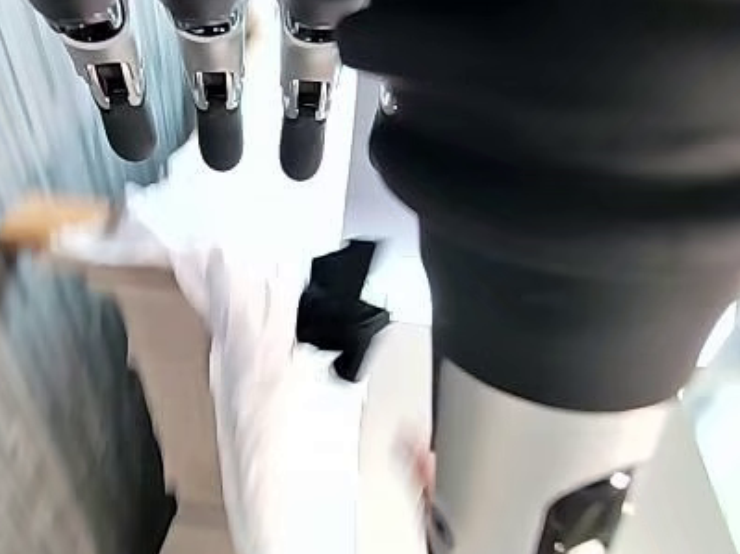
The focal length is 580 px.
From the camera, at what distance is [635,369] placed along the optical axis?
0.068 meters

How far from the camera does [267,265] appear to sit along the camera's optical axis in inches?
35.94

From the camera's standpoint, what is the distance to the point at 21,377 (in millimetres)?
1015

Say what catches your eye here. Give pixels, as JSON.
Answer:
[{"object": "dark garment", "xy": [340, 315]}]

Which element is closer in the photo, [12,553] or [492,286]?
[492,286]

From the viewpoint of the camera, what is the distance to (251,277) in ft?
2.939

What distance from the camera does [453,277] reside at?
69 mm

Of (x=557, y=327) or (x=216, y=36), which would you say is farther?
(x=216, y=36)

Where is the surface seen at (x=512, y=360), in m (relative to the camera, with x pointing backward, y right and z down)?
(-0.070, 0.016, 0.010)

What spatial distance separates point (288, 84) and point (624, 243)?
4.36 inches

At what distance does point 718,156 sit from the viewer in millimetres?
52

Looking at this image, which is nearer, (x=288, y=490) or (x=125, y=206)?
(x=125, y=206)

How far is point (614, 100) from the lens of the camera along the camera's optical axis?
0.048 m

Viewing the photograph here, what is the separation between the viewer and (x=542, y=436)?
0.074m

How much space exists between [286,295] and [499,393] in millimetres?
914

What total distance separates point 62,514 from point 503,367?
4.822ft

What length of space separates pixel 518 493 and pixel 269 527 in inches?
46.22

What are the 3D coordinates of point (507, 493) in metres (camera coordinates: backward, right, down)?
(-0.081, 0.018, 0.029)
